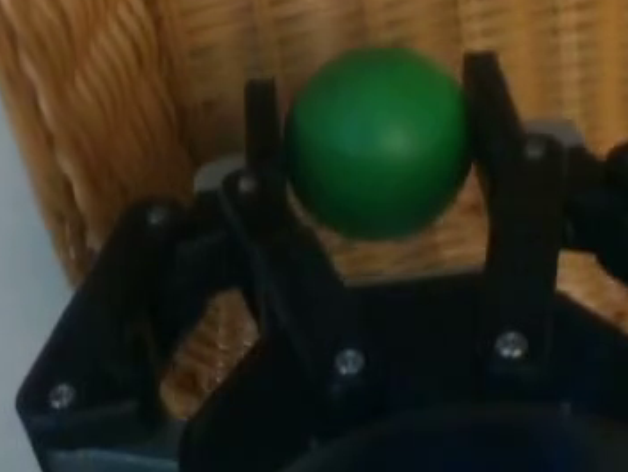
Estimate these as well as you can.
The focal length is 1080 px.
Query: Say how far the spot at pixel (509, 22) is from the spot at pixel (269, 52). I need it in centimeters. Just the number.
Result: 6.5
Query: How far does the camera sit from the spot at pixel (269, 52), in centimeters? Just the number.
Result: 29.9
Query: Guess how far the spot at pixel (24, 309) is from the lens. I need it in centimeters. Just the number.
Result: 35.4
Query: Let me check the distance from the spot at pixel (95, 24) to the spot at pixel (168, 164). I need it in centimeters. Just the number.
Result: 4.8
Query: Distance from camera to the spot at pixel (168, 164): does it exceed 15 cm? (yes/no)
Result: yes
